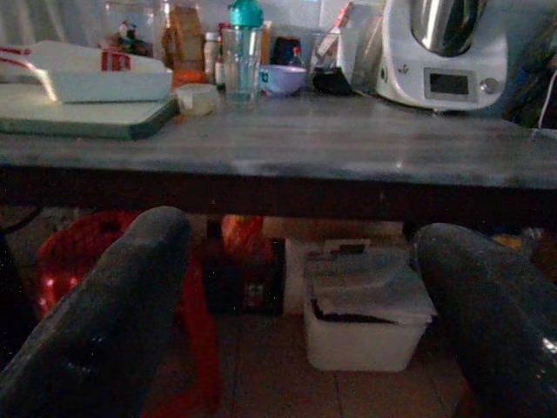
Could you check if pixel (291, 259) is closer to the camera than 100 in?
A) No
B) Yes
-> B
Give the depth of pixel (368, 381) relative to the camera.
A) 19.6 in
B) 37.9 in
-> B
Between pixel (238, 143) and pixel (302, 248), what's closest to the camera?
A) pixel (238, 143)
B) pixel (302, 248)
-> A
